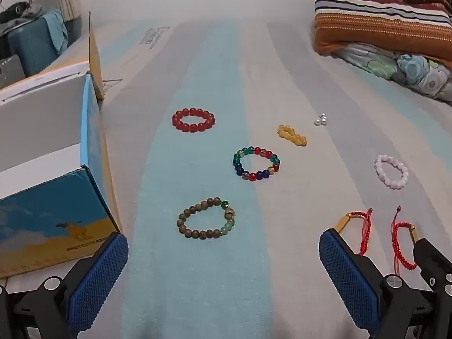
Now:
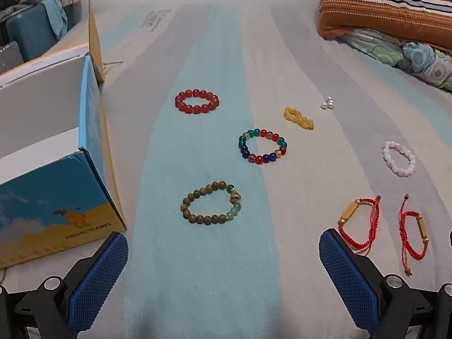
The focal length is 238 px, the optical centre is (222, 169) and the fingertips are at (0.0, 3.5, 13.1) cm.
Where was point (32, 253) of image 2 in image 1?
[34, 264]
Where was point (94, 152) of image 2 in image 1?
[95, 169]
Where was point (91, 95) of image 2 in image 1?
[91, 113]
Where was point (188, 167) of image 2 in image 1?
[185, 184]
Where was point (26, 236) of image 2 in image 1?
[29, 246]
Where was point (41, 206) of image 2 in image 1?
[44, 219]
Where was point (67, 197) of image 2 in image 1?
[69, 211]
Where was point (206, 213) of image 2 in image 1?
[201, 228]
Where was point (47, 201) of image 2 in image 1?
[50, 214]
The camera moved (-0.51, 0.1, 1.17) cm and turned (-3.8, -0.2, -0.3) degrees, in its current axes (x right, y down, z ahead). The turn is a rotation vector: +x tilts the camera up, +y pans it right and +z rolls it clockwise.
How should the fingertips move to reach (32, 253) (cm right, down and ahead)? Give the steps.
Same point in image 1: (34, 264)
Lens distortion: too large to triangulate
Depth by eye ≈ 18.8 cm
Right of the camera ≈ -21.2 cm
Down from the camera ≈ 9.3 cm
Offset = (right, down, depth) - fingertips = (-21.2, 9.3, 18.8) - (0.0, 3.5, 13.1) = (-21.2, 5.8, 5.7) cm
Between the fingers? no
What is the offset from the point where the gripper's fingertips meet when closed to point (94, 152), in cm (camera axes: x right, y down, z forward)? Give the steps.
Same point in image 1: (95, 169)
Lens distortion: too large to triangulate
Depth by eye ≈ 17.8 cm
Right of the camera ≈ -10.8 cm
Down from the camera ≈ -1.5 cm
Offset = (right, down, depth) - fingertips = (-10.8, -1.5, 17.8) - (0.0, 3.5, 13.1) = (-10.8, -5.0, 4.7) cm
Between the fingers? no
